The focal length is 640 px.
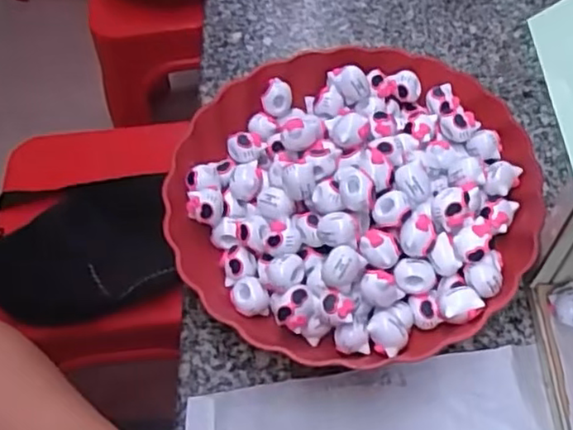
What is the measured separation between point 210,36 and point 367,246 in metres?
0.294

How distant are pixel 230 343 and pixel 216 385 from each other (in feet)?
0.092

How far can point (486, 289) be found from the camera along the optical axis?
387mm

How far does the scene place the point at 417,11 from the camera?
0.590m

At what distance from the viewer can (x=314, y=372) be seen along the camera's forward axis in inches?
15.94

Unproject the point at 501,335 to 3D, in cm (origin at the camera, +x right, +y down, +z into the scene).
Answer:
(14.1, 7.9, 40.9)

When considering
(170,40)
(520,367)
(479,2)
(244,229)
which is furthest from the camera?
(170,40)

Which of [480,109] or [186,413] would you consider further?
[480,109]

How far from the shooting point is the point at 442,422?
37.8cm

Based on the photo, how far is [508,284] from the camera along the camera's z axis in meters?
0.383

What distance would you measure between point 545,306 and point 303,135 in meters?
0.196

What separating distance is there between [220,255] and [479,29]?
1.055 ft

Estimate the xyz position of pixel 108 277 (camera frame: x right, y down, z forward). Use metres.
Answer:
(-0.199, 0.070, 0.752)

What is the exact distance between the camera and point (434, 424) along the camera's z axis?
379 millimetres

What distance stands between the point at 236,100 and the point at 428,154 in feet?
0.487

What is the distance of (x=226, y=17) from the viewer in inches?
23.68

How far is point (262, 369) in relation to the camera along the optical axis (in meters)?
0.414

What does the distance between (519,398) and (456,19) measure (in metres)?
0.359

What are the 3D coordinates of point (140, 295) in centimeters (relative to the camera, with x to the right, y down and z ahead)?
(-16.2, 9.0, 74.1)

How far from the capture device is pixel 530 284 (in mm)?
405

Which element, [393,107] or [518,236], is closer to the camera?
[518,236]

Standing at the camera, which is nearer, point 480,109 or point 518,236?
point 518,236

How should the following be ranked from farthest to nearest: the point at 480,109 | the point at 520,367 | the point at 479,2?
the point at 479,2 → the point at 480,109 → the point at 520,367
